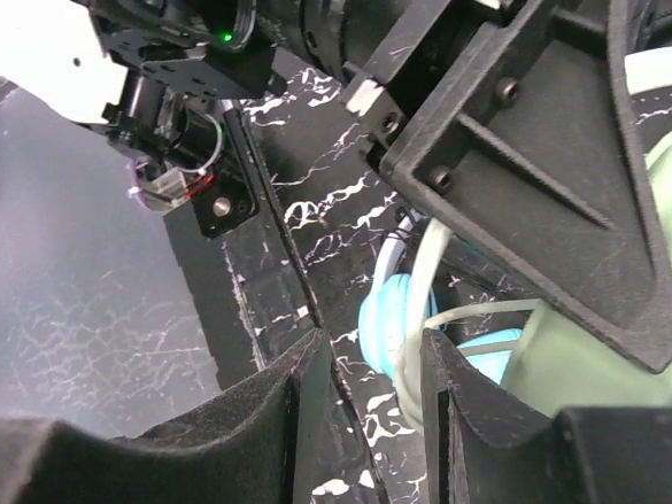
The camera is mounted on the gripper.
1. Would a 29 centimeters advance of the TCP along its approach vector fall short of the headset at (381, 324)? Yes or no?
no
